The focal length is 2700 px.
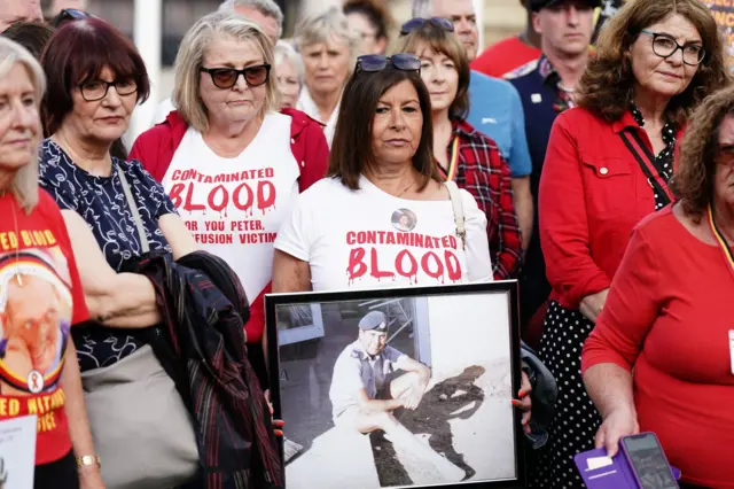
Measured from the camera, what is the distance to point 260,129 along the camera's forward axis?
1059 cm

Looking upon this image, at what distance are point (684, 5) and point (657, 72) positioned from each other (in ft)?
0.93

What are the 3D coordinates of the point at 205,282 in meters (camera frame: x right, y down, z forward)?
(-0.48, 0.11, 8.03)

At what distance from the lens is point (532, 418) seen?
30.5ft

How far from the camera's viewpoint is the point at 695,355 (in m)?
7.73

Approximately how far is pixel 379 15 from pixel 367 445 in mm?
9119

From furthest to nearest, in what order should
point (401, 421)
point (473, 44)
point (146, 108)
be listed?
point (146, 108) → point (473, 44) → point (401, 421)

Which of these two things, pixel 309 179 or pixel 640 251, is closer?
pixel 640 251

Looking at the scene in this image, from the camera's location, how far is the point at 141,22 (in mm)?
27312

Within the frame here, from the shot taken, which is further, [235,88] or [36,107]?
[235,88]

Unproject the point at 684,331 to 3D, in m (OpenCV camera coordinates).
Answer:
(0.92, 0.25, 7.80)

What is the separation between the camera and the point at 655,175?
10344 mm

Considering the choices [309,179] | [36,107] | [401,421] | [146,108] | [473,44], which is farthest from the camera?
[146,108]

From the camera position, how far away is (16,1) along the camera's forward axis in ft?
37.7

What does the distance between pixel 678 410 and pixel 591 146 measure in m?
2.73

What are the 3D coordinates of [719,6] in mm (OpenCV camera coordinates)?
(1608, -1085, 12289)

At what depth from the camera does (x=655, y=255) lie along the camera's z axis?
802 cm

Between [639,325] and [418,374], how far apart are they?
963 mm

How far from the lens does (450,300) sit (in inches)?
349

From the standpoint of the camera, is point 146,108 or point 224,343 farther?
point 146,108

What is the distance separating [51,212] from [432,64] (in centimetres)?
537

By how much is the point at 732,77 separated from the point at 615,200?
84 centimetres

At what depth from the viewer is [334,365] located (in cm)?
875
